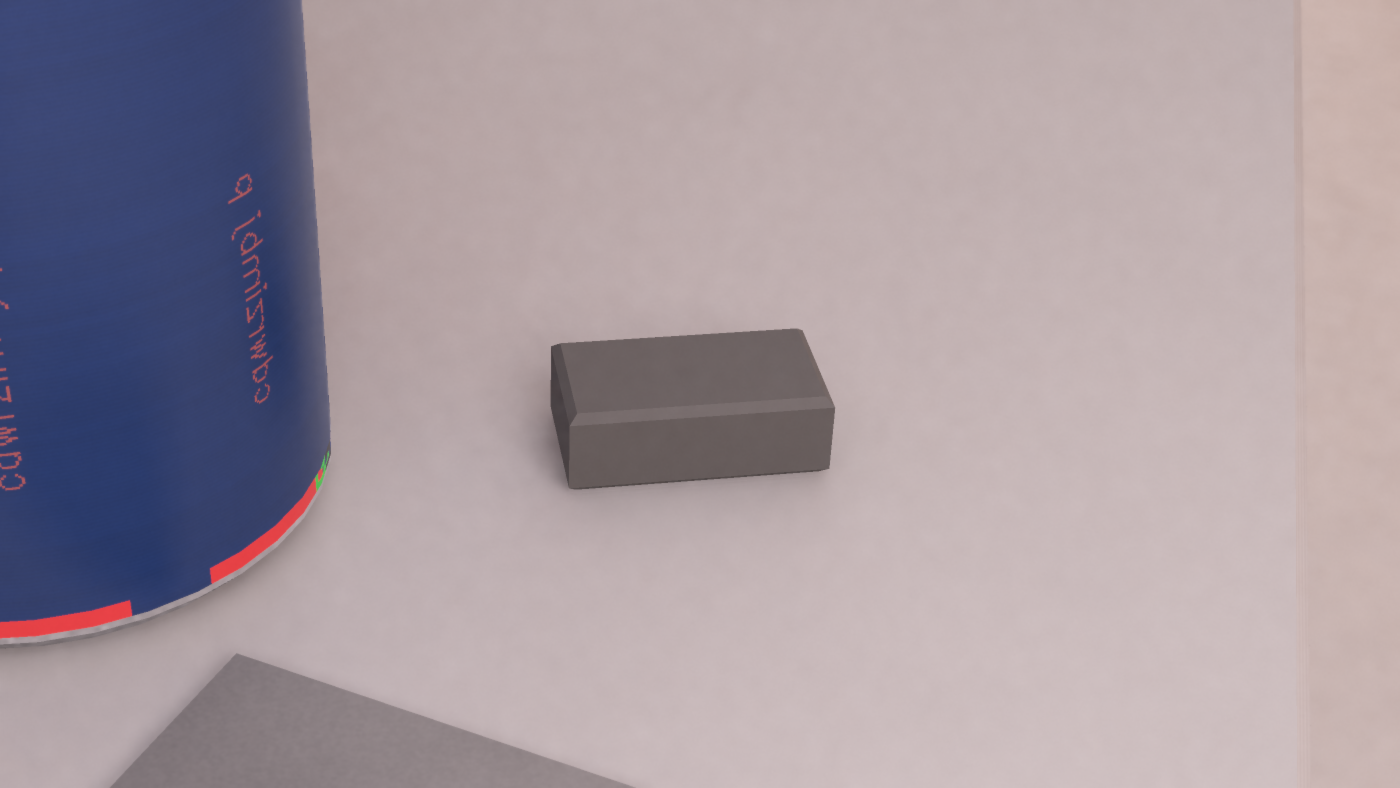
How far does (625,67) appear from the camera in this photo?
1.278 feet

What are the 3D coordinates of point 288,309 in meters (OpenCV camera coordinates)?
(-0.049, -0.010, 0.247)

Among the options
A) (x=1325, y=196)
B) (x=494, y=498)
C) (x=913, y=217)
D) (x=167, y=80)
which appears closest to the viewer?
(x=167, y=80)

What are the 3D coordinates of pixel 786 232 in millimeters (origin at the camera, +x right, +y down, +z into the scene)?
(14, -26, 340)

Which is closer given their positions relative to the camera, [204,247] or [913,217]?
[204,247]

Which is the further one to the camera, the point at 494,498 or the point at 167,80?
the point at 494,498

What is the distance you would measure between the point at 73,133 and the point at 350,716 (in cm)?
7.3

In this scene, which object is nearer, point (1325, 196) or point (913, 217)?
point (913, 217)

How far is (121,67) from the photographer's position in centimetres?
21.1

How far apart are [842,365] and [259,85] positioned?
10.9 centimetres

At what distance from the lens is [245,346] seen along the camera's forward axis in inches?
9.46

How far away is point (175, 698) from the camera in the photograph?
24.2cm

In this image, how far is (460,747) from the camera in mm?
234

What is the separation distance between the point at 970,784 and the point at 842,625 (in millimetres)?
30

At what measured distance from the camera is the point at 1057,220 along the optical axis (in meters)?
0.347

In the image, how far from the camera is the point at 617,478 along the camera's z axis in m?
0.277

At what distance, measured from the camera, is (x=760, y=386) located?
279 millimetres

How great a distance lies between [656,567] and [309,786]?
0.057m

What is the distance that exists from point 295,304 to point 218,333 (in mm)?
16

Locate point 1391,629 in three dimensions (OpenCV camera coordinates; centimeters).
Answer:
(41.3, 14.1, 123.9)

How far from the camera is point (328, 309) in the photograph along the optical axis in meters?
0.314

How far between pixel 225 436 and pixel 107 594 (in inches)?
0.91

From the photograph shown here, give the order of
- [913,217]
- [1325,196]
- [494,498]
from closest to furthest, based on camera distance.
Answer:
[494,498]
[913,217]
[1325,196]
